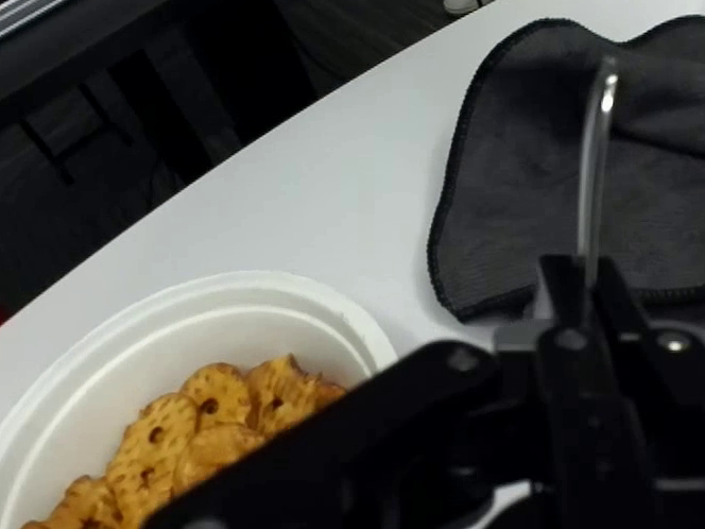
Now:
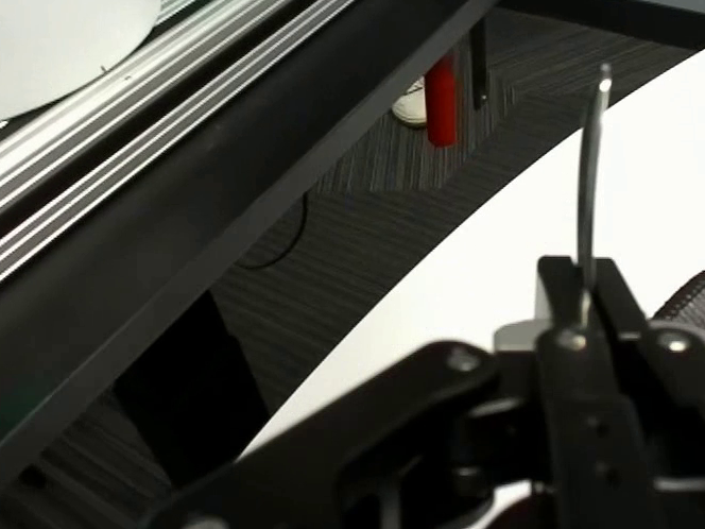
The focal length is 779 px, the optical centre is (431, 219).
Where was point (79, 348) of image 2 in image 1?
[113, 23]
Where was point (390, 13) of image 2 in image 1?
out of view
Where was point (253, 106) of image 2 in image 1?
out of view
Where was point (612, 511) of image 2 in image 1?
on the gripper
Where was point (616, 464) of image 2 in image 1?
on the gripper
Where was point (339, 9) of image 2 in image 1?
out of view
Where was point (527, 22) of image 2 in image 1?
out of view
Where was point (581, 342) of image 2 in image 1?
on the gripper
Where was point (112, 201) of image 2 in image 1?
out of view
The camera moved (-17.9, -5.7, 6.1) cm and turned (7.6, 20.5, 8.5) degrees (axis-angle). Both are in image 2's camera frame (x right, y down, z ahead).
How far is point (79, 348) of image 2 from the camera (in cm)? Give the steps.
Match in image 1: (113, 23)
Lens distortion: small
Without the rotation = (113, 23) rotated by (-7.6, -20.5, -8.5) degrees = (-300, 178)
Shift in x = -300 - 79 = -379 px
Pixels from centre = -300 - 431 = -731 px
Depth = (focal length · move right - pixels from centre · move ahead) / shift = (779 · (-17.9) - (-731) · 6.1) / (-379) = (-13944.1 - (-4459.1)) / (-379) = -9485 / (-379) = 25.0 cm
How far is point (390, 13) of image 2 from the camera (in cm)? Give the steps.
Match in image 1: out of view, so can't triangulate
Depth by eye ≈ 39.3 cm
